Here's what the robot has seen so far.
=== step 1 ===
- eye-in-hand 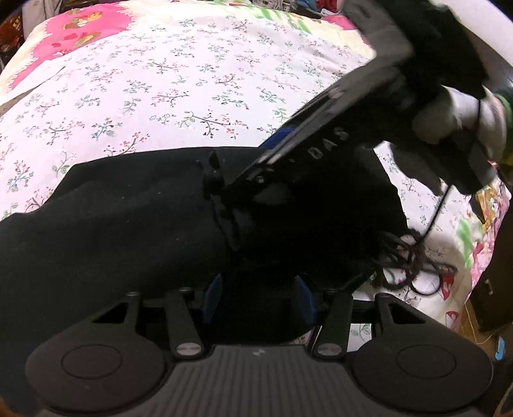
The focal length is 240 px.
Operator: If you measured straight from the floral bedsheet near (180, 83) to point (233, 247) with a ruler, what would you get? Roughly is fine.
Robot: Roughly 27 centimeters in a straight line.
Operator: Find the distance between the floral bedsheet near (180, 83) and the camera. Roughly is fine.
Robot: 30 centimeters or so.
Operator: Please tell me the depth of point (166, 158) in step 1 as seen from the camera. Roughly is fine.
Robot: Its depth is about 20 centimeters.
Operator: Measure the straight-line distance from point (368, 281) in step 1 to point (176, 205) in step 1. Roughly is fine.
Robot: Roughly 18 centimeters.
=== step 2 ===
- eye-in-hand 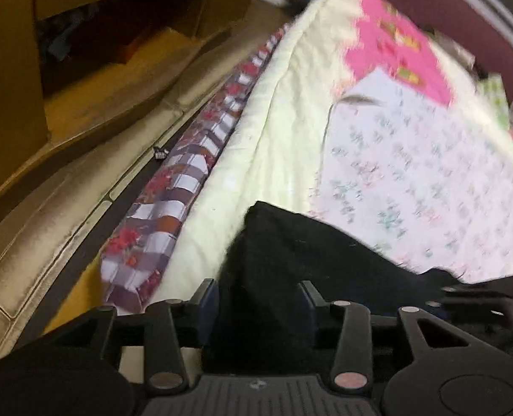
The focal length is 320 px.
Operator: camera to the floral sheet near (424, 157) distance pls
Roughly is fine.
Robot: Roughly 45 centimeters from the viewpoint.
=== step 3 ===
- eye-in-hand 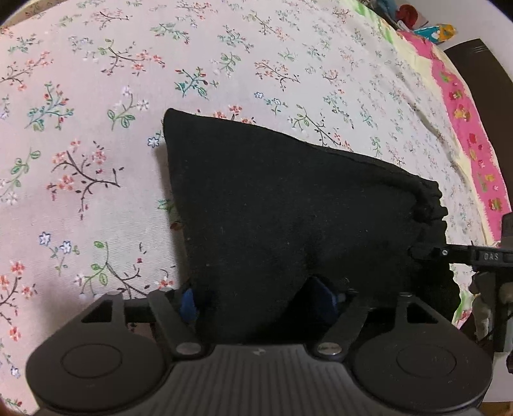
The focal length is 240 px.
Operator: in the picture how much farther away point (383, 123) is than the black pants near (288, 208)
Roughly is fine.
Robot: Estimated 17 centimeters.
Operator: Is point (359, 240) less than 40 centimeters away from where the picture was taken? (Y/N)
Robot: Y
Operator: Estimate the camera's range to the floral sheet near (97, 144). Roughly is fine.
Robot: It's about 12 centimeters away.
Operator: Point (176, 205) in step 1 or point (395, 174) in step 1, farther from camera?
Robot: My answer is point (395, 174) in step 1.
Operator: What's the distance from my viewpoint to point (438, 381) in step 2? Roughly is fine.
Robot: About 5 centimeters.
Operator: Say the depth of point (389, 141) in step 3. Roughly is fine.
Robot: 31 centimeters, roughly.
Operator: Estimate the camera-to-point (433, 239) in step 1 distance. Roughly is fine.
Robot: Maybe 28 centimeters.
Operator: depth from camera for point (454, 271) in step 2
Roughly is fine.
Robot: The depth is 34 centimeters.
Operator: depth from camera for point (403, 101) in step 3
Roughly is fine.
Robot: 43 centimeters, roughly.
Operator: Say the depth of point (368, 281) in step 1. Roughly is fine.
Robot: 20 centimeters, roughly.
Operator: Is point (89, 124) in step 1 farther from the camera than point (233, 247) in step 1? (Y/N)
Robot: Y
